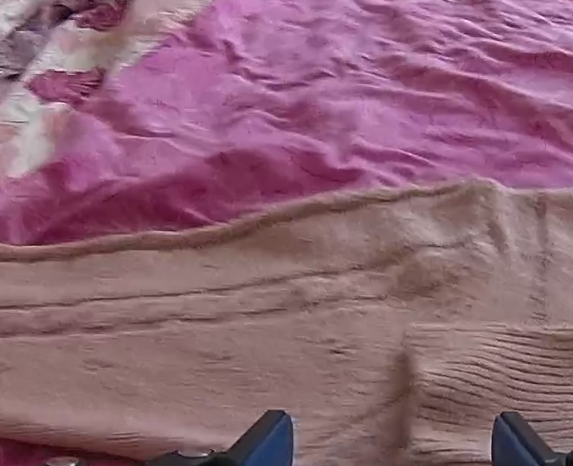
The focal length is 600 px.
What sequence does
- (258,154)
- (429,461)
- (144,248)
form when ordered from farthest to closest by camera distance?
(258,154) > (144,248) > (429,461)

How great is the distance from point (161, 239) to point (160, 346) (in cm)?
7.6

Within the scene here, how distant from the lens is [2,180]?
1.200 ft

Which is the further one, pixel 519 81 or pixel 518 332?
pixel 519 81

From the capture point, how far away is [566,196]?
294mm

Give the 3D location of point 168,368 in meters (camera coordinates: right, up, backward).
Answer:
(-0.047, -0.052, -0.228)

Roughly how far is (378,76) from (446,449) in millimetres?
360

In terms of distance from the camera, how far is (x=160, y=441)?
0.190 meters

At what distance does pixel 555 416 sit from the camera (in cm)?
18.5

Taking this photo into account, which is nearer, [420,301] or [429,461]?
[429,461]

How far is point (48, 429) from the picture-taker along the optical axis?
0.659ft

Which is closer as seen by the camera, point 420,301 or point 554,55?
point 420,301

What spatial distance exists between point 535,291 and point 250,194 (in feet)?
0.534

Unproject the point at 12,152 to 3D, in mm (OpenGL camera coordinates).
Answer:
(-193, 58, -389)

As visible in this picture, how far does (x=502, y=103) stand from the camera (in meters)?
0.407

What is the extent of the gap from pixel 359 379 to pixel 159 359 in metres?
0.080

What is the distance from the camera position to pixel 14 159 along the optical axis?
38.5 cm

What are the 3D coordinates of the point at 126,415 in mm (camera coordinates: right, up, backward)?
(-59, -64, -206)

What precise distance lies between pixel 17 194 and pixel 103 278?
0.115 metres

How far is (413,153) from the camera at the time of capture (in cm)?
36.1

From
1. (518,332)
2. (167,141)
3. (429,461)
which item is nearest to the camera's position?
(429,461)

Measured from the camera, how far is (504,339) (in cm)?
21.0

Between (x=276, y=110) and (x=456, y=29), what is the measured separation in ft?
0.778
